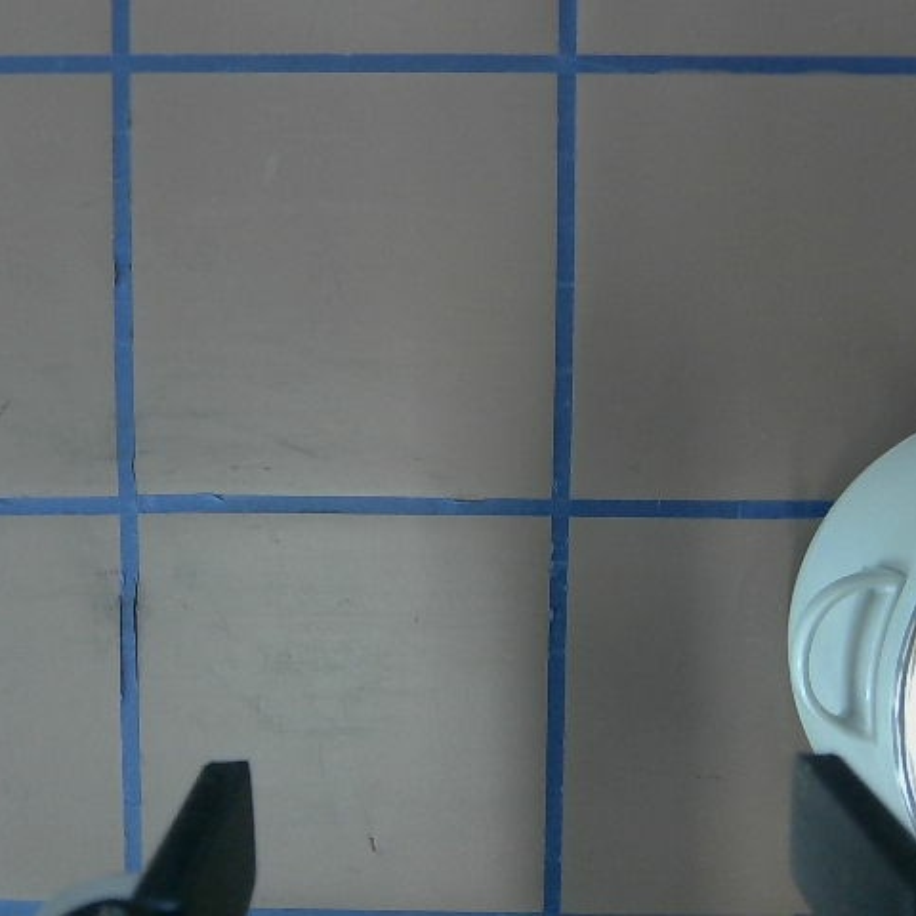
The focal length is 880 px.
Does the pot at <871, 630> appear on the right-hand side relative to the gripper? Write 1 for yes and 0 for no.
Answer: 1
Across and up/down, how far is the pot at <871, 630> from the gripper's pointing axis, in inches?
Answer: The gripper should go 6.5 in right and 1.4 in down.
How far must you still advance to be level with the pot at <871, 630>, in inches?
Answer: 8.1 in or so.
